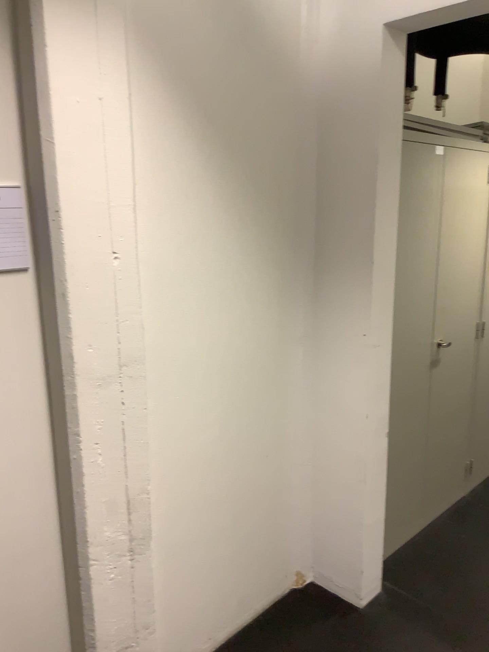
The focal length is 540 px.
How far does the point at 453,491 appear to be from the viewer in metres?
3.03

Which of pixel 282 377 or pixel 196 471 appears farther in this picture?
pixel 282 377

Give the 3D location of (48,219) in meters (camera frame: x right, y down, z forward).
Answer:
(-0.49, -0.25, 1.37)

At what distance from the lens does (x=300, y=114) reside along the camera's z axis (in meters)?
1.98

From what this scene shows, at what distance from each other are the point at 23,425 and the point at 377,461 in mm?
1331

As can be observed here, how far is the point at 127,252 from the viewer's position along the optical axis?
60.5 inches

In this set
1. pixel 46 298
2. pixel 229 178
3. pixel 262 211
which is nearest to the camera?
pixel 46 298

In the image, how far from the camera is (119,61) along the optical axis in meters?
1.44

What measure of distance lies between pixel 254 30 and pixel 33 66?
80 centimetres

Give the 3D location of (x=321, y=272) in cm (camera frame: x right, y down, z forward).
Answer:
(30, -18, 208)

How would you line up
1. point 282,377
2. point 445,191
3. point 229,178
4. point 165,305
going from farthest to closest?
1. point 445,191
2. point 282,377
3. point 229,178
4. point 165,305

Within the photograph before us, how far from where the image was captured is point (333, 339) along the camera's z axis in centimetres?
210

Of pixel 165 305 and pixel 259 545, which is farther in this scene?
pixel 259 545

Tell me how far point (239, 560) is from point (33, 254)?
4.62ft

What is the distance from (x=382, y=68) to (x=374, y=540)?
1794 millimetres

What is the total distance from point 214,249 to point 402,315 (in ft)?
3.29

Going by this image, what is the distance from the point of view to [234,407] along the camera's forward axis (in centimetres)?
197

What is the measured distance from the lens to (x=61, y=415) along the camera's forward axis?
1.49m

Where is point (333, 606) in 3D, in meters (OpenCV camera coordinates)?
(0.37, 1.18, 2.23)

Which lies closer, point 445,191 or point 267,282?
point 267,282

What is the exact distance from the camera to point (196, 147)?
1.67 metres

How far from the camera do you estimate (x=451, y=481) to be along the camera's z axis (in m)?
2.99

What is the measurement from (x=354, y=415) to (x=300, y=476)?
381 millimetres
